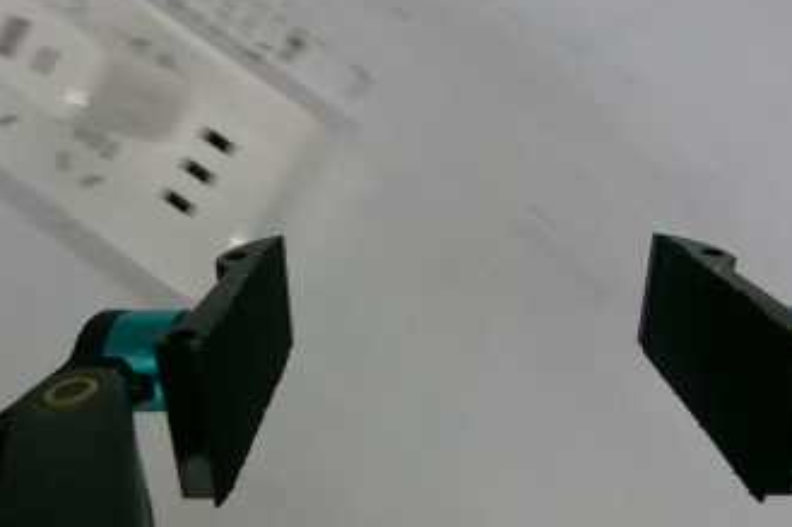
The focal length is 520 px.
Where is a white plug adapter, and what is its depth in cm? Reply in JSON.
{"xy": [66, 61], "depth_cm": 20.0}
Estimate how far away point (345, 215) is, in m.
0.225
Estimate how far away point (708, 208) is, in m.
0.216
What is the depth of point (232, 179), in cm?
19.6
